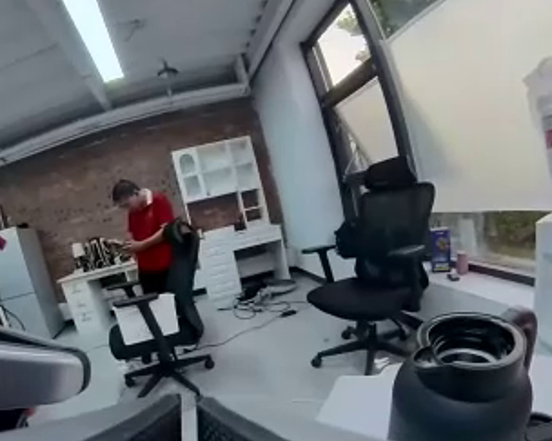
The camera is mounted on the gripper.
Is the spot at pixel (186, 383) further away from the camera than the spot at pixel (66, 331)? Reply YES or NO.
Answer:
NO
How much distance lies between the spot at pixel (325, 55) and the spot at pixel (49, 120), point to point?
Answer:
3.24 m
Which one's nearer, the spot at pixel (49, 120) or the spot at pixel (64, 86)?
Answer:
The spot at pixel (64, 86)
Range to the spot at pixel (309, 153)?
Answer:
2.74 m
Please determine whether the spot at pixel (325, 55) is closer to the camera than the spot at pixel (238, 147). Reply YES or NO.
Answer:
YES
